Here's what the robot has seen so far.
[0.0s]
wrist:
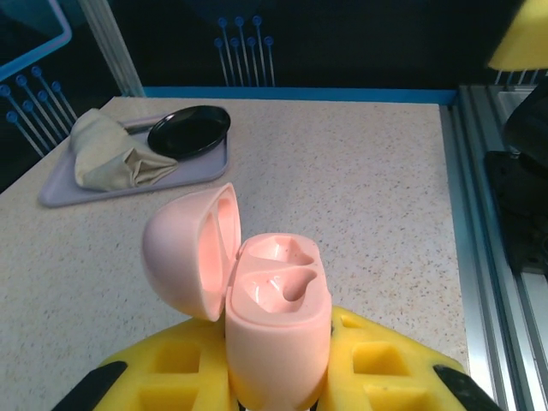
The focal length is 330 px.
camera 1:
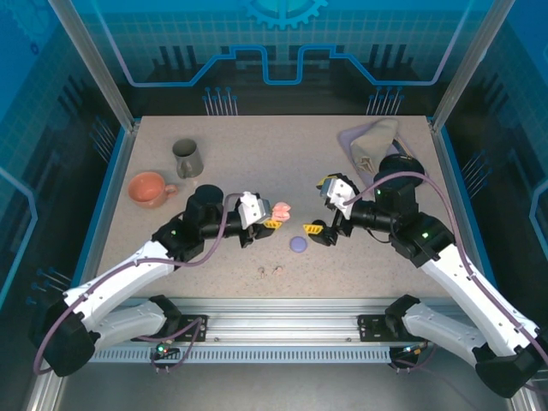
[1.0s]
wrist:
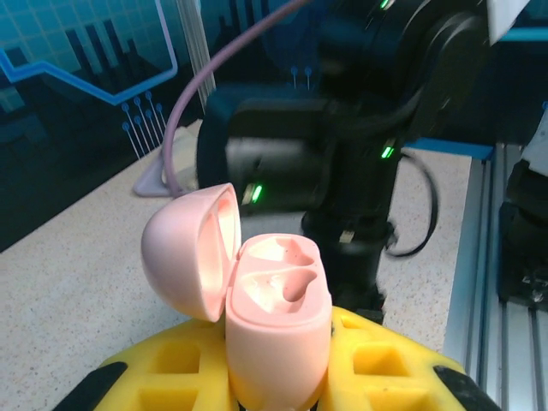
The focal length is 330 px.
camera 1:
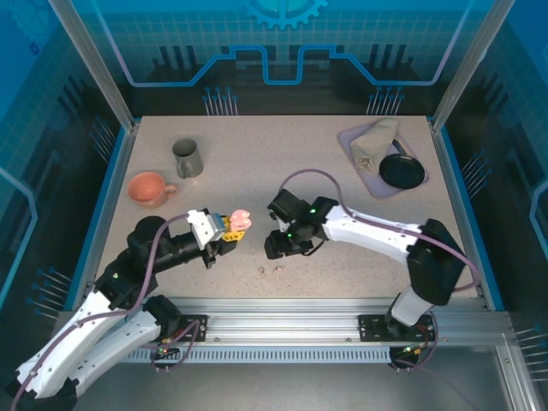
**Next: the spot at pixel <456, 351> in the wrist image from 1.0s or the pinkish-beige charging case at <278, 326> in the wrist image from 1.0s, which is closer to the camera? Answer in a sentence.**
Comparing how far the spot at pixel <456, 351> in the wrist image from 1.0s and the pinkish-beige charging case at <278, 326> in the wrist image from 1.0s are from the camera, the nearer is the pinkish-beige charging case at <278, 326> in the wrist image from 1.0s.

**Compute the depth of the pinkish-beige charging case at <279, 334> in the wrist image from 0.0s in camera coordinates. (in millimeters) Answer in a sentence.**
Judging by eye, the pinkish-beige charging case at <279, 334> in the wrist image from 0.0s is 54 mm from the camera.

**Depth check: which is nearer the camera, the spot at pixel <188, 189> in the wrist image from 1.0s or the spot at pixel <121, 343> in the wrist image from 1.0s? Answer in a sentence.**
Of the spot at pixel <188, 189> in the wrist image from 1.0s and the spot at pixel <121, 343> in the wrist image from 1.0s, the one in front from the camera's view is the spot at pixel <121, 343> in the wrist image from 1.0s.

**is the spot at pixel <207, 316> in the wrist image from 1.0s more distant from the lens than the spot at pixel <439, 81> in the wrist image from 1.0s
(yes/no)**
No

